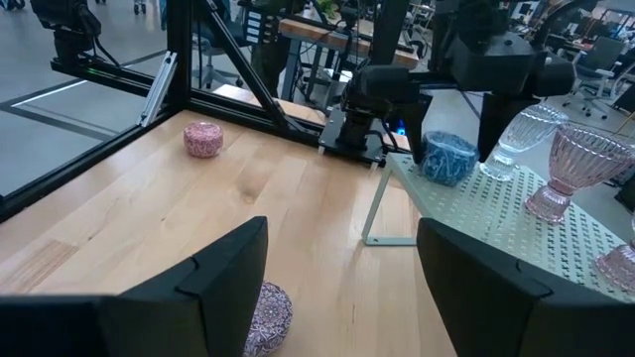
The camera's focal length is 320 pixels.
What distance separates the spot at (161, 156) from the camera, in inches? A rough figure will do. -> The spot at (161, 156) appears at a camera distance of 20 in.
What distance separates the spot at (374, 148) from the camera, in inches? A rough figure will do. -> The spot at (374, 148) appears at a camera distance of 25 in.
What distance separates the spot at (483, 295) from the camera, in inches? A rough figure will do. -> The spot at (483, 295) appears at a camera distance of 3 in.
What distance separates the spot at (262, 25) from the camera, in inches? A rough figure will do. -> The spot at (262, 25) appears at a camera distance of 73 in.
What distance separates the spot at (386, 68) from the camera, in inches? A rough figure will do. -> The spot at (386, 68) appears at a camera distance of 12 in.
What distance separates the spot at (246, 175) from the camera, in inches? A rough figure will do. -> The spot at (246, 175) appears at a camera distance of 20 in.
